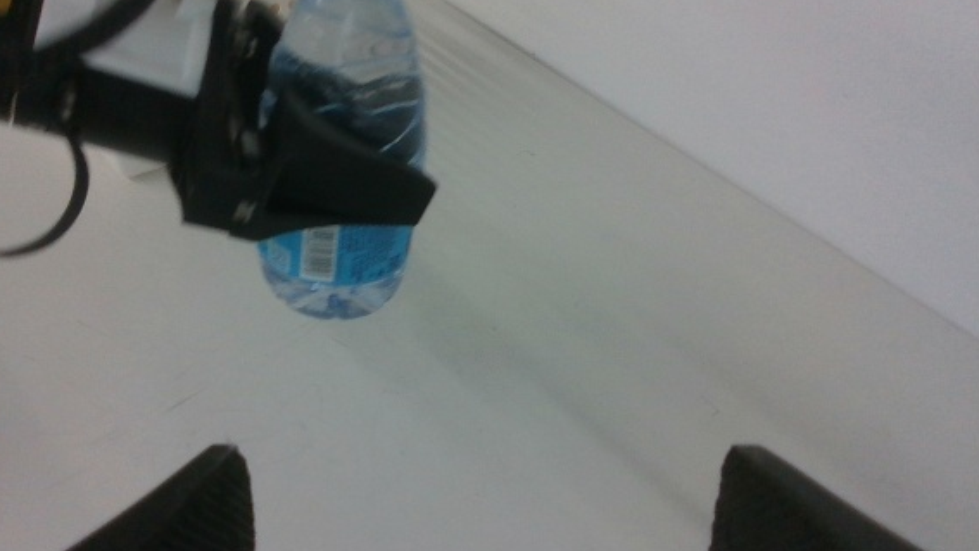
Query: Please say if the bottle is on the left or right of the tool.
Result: Hmm, left.
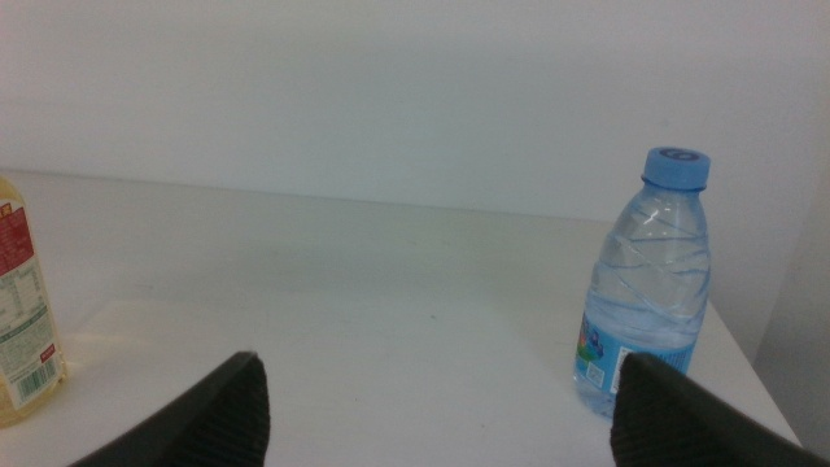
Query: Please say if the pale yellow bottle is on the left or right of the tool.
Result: Hmm, left.
